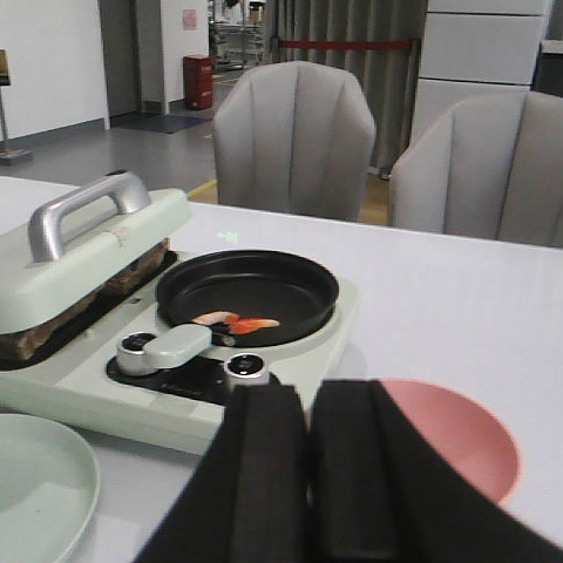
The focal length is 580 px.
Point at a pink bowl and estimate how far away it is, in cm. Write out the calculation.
Pixel: (474, 446)
Edges: (412, 380), (516, 484)
Span in the image = √((516 − 412)² + (484 − 380)²) = 147 px
Real span ≈ 9.7 cm
Distance = focal length × real span / span in the image = 580 × 9.7 / 147 = 38.3 cm
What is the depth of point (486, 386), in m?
0.523
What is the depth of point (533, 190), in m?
1.236
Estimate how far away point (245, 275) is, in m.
0.587
